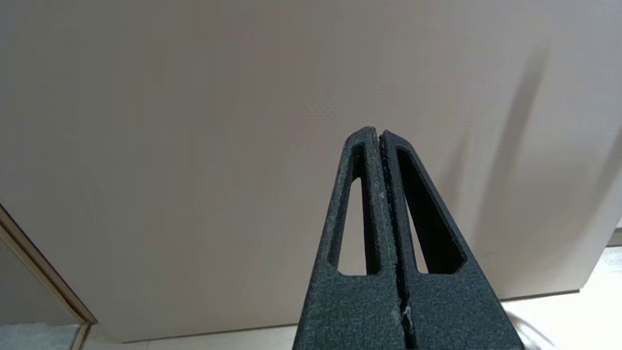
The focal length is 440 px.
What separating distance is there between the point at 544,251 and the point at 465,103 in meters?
0.379

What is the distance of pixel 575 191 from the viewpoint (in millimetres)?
654

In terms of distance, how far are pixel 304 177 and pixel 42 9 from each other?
348 mm

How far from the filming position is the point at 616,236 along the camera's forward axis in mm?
897

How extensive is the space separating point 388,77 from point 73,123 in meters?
0.376

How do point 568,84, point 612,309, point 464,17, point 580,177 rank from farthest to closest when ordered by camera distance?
point 612,309 → point 580,177 → point 568,84 → point 464,17

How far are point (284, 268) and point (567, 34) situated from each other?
530 millimetres

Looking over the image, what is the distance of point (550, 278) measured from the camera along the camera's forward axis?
0.809 meters

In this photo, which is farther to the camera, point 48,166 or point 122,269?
point 122,269

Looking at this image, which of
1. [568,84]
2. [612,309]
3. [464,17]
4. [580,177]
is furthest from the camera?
[612,309]

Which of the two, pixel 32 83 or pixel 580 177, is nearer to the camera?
pixel 32 83

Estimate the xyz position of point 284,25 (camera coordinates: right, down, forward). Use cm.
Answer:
(-2.8, -15.8, 46.3)

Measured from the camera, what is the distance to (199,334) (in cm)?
85.1

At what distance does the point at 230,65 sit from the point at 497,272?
1.957 ft

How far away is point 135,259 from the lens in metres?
0.699

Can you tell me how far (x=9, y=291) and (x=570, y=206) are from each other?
3.201 ft

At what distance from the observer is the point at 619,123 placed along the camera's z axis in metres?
0.571

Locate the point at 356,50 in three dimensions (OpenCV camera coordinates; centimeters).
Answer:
(5.1, -13.9, 48.5)

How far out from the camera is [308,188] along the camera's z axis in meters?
0.617

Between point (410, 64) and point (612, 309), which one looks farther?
point (612, 309)

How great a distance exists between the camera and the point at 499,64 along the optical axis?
0.503 m

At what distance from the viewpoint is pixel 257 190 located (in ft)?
2.016

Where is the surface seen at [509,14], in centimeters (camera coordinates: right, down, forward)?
(21.9, -17.7, 46.3)
